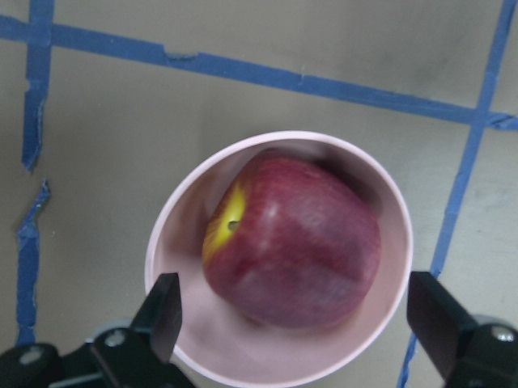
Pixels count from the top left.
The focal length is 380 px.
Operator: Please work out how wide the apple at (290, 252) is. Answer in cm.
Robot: 8.0
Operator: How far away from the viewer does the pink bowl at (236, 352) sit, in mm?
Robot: 188
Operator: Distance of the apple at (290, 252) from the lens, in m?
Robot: 0.156
